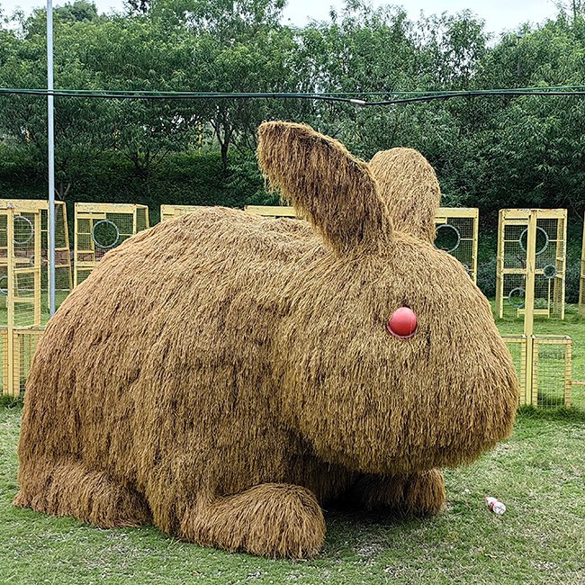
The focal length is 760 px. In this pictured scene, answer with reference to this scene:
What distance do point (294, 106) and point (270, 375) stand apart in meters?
16.1

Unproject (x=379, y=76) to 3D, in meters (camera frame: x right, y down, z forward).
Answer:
(2.01, -4.99, 17.64)

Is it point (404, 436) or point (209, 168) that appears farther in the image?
point (209, 168)

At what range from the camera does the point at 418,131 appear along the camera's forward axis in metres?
16.3

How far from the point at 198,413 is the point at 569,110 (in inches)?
607

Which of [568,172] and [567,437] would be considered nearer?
[567,437]

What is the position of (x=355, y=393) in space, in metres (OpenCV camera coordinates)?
(0.28, 0.44, 3.34)

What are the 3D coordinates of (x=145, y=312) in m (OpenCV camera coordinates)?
(-0.76, 0.10, 3.94)

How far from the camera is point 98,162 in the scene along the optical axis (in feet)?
70.7

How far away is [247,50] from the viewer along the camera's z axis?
19016 mm

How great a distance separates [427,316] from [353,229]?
0.54 metres

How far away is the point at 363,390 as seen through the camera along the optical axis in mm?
3336

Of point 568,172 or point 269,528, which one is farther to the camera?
point 568,172

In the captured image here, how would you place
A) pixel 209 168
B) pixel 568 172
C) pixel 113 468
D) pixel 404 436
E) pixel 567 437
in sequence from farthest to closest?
pixel 209 168 → pixel 568 172 → pixel 567 437 → pixel 113 468 → pixel 404 436

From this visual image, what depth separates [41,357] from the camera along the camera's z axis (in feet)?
13.8

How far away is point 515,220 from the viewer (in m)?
13.3

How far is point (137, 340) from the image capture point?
3.88 meters

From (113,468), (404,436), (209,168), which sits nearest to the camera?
(404,436)

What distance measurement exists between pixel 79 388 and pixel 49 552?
2.67 feet

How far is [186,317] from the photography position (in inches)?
150

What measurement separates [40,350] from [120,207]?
314 inches

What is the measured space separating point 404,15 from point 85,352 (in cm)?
2008

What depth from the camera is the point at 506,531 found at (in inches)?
162
